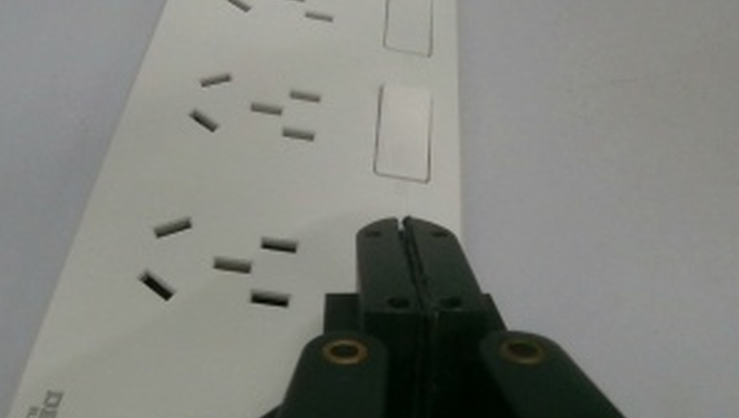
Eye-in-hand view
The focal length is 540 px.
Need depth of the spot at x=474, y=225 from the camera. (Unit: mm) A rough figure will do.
roughly 159 mm
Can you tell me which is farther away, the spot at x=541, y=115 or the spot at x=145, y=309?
the spot at x=541, y=115
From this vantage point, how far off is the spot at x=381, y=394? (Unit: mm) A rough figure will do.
roughly 64 mm
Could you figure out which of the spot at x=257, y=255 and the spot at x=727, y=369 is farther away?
the spot at x=727, y=369
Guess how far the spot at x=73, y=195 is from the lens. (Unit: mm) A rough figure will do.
roughly 142 mm
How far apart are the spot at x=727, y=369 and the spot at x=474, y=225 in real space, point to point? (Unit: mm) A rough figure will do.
roughly 79 mm
